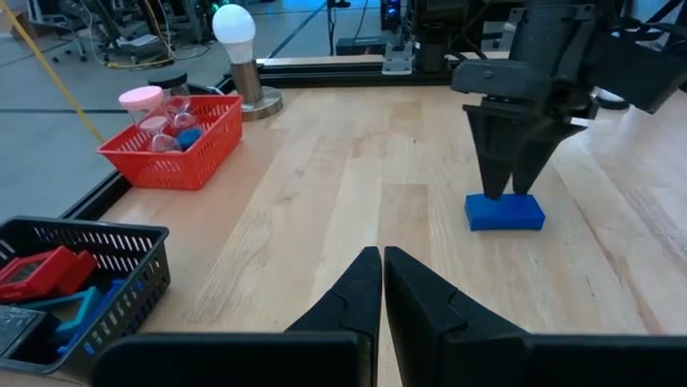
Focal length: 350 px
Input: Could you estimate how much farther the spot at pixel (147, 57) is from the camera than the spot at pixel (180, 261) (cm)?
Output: 312.1
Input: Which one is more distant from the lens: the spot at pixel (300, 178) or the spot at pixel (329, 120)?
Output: spot at pixel (329, 120)
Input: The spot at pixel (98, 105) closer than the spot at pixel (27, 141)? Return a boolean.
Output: false
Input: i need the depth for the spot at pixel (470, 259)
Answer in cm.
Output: 28.8
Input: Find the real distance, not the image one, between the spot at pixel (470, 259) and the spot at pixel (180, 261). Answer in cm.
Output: 25.3
